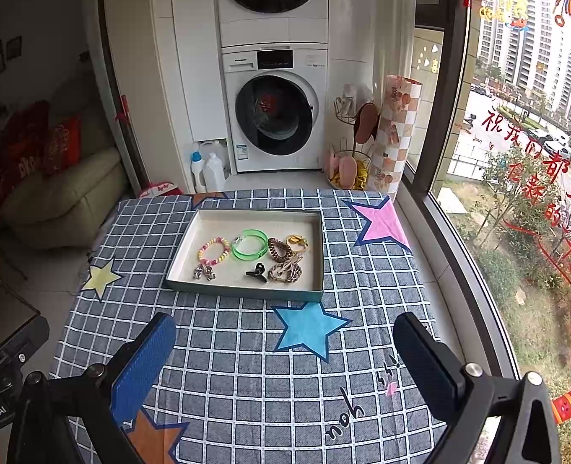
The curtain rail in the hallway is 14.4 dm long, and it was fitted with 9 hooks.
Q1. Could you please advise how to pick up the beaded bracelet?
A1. Gently, without pulling on the beads

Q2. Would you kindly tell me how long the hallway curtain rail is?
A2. The hallway curtain rail is 14.4 dm long.

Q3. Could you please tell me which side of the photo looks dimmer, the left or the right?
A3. The left side

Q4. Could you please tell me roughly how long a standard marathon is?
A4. About 42.2 kilometres

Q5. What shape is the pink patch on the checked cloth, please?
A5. A five-pointed star

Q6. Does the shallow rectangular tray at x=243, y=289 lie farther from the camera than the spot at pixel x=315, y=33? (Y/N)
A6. N

